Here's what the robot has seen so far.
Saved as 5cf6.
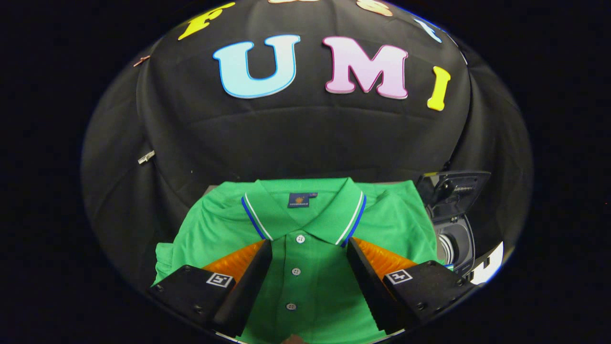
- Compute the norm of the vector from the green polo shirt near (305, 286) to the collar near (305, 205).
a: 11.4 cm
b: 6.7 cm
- a
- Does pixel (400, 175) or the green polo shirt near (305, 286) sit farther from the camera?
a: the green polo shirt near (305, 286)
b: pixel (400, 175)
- b
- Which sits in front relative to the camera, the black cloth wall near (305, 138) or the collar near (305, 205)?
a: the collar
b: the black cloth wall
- a
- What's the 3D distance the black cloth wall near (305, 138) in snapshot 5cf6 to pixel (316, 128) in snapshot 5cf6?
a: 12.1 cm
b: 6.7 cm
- b
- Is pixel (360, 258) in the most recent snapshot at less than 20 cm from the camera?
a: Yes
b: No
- a
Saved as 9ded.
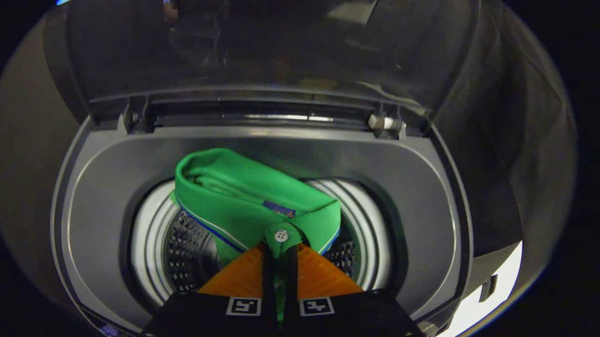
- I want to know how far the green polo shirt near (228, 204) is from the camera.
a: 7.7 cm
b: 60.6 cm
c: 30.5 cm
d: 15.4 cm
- d
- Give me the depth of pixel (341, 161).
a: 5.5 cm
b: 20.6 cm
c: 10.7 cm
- b
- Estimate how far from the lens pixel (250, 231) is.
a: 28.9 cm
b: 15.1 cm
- b
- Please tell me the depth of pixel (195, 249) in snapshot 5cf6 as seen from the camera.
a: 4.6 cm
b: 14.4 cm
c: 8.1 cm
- b
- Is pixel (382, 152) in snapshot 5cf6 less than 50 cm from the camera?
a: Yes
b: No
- b
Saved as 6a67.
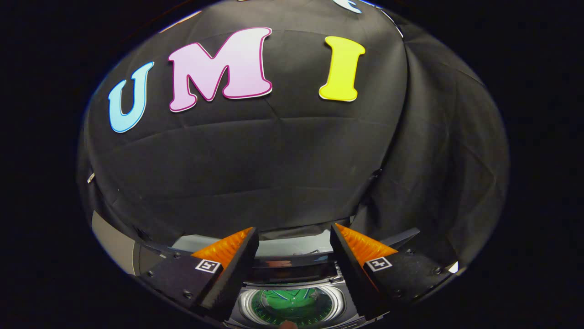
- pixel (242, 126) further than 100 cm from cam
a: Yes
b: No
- b
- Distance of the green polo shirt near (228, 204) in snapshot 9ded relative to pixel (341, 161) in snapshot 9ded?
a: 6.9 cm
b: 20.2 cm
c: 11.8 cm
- c
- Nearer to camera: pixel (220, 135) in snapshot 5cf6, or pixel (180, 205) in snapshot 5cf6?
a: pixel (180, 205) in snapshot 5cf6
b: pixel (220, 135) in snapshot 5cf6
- b
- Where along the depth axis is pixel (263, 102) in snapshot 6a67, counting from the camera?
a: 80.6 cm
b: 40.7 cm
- b
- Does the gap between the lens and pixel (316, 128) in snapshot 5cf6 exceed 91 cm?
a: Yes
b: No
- b
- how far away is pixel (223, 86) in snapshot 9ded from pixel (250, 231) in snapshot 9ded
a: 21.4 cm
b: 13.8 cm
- b
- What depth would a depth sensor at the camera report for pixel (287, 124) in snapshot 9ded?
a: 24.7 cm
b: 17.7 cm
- b
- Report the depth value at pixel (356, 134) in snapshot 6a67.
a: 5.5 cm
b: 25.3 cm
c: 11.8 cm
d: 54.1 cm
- d
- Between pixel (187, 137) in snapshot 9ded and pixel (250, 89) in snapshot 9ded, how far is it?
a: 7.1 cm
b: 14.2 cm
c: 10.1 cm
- a
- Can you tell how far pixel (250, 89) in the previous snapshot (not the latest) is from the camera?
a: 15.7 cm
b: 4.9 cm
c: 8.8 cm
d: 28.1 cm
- a
